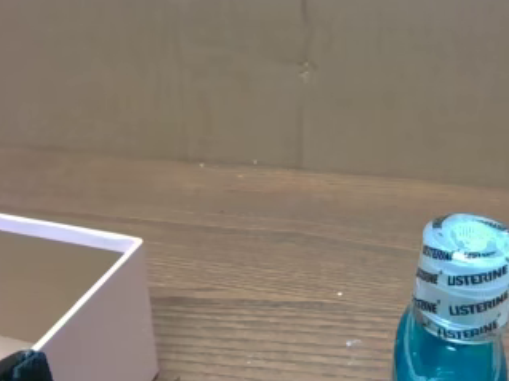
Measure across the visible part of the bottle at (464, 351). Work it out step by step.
Actual span ≈ 3.5 cm
Opposite edges: (394, 343), (504, 356)
Apparent span = √((504 − 394)² + (356 − 343)²) = 111 px
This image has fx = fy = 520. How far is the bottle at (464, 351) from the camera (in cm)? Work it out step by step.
Depth = focal length × actual span / apparent span = 520 × 3.5 / 111 = 16.4 cm
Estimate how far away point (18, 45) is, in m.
0.634
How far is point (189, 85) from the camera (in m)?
0.617
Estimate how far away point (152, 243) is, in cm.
48.2
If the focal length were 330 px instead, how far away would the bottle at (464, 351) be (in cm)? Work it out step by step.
Depth = focal length × actual span / apparent span = 330 × 3.5 / 111 = 10.4 cm
